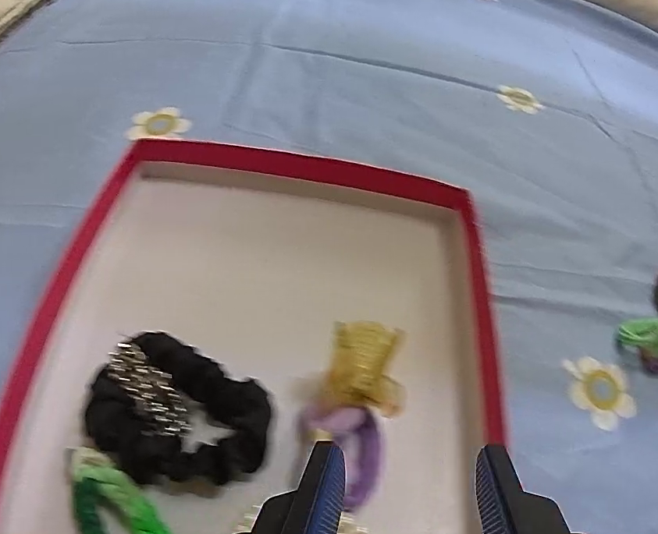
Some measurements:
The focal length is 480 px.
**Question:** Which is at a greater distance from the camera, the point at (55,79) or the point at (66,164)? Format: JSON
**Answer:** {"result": "point at (55,79)"}

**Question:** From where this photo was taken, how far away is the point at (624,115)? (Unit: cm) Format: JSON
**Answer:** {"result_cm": 44.7}

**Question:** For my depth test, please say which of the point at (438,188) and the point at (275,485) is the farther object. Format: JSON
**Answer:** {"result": "point at (438,188)"}

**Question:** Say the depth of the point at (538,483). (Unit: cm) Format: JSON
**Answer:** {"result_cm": 19.2}

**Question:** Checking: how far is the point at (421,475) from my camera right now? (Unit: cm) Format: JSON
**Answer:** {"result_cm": 19.1}

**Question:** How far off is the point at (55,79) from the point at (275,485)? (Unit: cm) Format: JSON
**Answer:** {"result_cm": 39.0}

